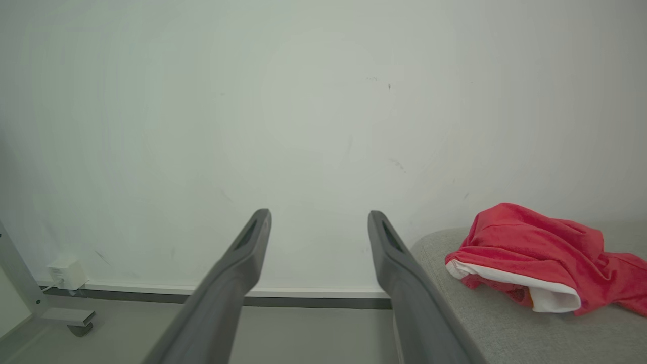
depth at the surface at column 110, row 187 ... 0.650 m
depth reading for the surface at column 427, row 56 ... 0.462 m
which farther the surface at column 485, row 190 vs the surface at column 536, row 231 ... the surface at column 485, row 190
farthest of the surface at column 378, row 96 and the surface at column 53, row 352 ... the surface at column 53, row 352
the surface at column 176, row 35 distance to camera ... 0.492 m
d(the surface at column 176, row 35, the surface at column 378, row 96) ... 0.432 m
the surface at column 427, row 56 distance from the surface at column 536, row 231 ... 0.372 m
